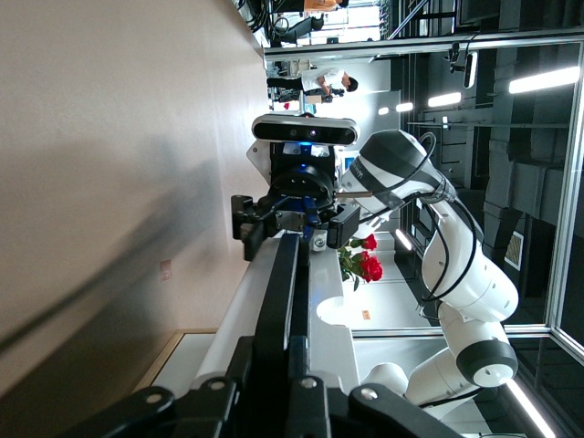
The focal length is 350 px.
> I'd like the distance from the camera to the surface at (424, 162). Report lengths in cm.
49.1cm
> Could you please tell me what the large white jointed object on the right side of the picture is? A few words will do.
A robot arm
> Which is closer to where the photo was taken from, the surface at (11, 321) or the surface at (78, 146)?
The surface at (11, 321)
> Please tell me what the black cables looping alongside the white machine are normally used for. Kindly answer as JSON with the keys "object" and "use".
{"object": "black cables", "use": "carrying electrical power or signals"}
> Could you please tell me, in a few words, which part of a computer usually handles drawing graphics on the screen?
The graphics processor (GPU)
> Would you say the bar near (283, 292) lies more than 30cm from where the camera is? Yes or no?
No
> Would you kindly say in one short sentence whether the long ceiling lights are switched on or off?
The long ceiling lights are switched on.
